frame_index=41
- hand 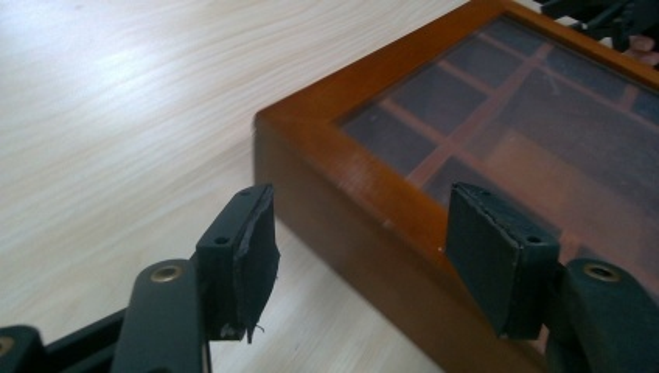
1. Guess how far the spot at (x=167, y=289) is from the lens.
63 millimeters.
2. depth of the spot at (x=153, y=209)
176 millimeters.
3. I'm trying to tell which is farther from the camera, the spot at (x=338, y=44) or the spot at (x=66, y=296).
The spot at (x=338, y=44).
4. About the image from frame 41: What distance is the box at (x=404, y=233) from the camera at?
132 millimeters.
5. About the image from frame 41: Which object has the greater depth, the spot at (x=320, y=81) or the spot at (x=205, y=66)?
The spot at (x=205, y=66).
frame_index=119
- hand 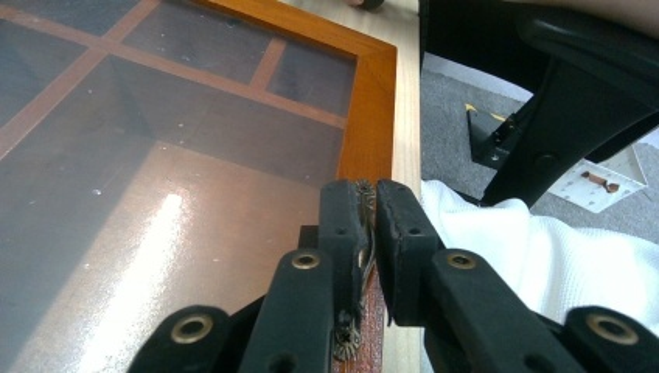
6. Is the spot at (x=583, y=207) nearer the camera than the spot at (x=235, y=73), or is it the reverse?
The spot at (x=235, y=73).
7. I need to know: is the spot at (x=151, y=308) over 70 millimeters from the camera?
Yes.
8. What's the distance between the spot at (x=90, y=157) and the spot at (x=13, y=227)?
48 millimeters.
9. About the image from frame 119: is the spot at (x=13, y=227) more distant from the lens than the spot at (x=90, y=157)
No.
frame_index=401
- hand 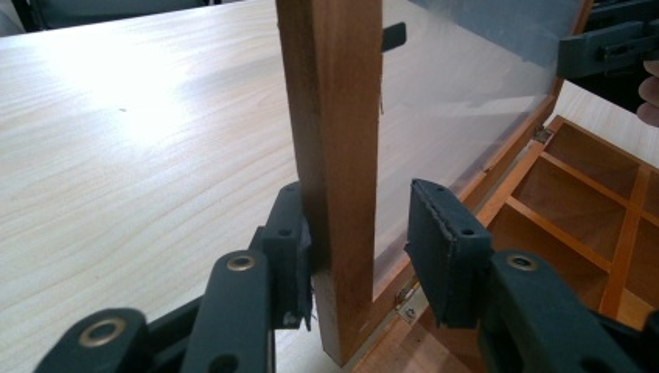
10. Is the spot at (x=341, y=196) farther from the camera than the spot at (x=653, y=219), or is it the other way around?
The spot at (x=653, y=219).
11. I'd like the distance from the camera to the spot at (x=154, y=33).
326 millimeters.
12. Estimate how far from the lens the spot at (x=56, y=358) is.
47 millimeters.
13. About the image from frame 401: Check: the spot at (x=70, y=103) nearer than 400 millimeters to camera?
Yes.
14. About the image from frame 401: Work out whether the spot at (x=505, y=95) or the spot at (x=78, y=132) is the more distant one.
The spot at (x=78, y=132).
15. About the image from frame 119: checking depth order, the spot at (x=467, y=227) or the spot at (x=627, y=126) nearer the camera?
The spot at (x=467, y=227).
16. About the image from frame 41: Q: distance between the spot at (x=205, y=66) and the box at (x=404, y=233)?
204 millimeters.
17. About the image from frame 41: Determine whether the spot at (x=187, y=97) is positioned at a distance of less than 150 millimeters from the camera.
No.
